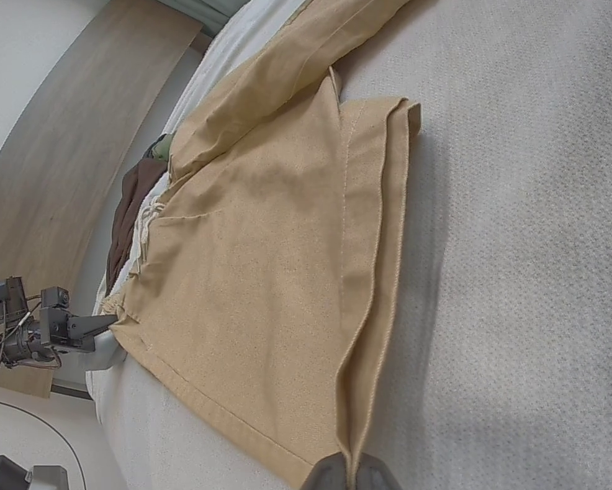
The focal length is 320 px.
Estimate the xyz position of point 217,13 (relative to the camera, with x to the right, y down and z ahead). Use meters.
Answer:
(-0.386, -0.967, 1.198)

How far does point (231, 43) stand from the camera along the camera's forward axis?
0.783 metres

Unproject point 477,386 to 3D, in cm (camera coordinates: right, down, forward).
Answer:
(5.0, 4.1, 7.9)

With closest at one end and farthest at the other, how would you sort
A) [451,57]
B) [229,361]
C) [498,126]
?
[498,126], [451,57], [229,361]

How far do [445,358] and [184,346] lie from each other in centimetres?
22.0

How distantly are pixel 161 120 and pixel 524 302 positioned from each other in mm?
1333

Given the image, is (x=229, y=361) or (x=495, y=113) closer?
(x=495, y=113)

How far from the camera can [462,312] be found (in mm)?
94

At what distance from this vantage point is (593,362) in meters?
0.058

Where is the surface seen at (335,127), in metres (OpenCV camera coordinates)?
(0.014, -0.062, 0.165)

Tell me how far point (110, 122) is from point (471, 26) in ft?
3.917

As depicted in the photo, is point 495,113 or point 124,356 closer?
point 495,113

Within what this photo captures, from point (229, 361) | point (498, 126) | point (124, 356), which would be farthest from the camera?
point (124, 356)

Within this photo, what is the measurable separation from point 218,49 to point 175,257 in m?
0.941

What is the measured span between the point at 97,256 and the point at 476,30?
3.589ft

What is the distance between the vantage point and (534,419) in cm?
6.3

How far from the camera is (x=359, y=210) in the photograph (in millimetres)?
118

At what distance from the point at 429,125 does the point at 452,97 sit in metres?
0.018

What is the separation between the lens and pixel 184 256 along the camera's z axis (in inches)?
12.80

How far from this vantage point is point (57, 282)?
0.846 m

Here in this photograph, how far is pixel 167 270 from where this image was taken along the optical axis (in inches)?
13.83

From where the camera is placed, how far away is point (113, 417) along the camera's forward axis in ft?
1.437

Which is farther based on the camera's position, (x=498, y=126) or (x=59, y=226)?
(x=59, y=226)
